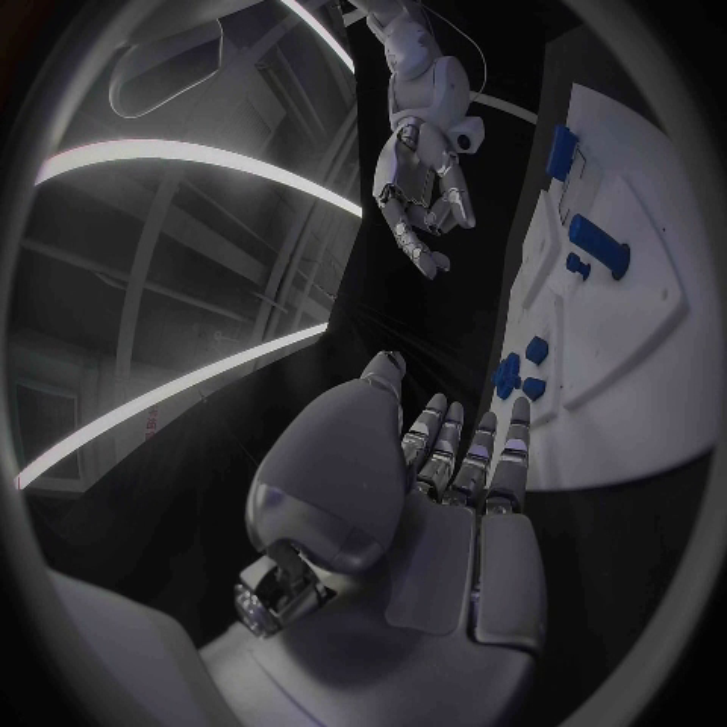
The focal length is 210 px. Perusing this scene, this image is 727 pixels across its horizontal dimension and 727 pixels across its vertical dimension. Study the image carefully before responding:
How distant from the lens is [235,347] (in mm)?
2529

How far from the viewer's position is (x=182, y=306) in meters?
1.885

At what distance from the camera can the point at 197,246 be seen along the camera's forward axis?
169.1 cm

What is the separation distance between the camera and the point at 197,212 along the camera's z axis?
1592 millimetres

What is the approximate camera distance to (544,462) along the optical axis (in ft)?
0.365

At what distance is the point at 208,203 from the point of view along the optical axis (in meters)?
1.658
